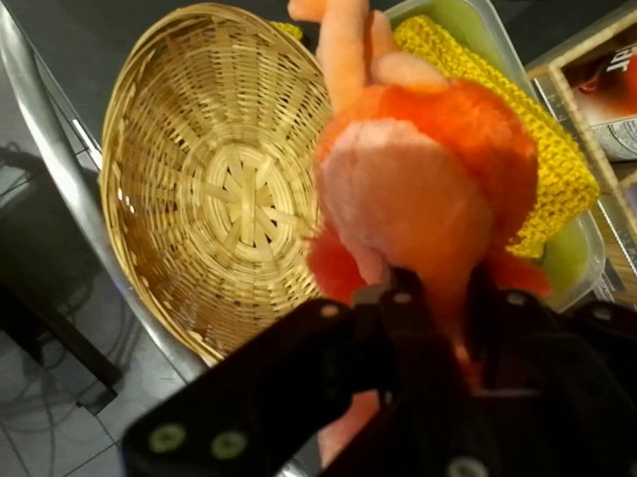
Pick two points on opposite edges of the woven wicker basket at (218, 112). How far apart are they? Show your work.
Real span: about 20.5 cm
Edge pixels: (200, 354), (224, 6)
Apparent span = sqrt((224 - 200)^2 + (354 - 6)^2) = 349 px
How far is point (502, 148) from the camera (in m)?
0.143
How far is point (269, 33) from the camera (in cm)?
31.8
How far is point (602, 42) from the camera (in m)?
0.349
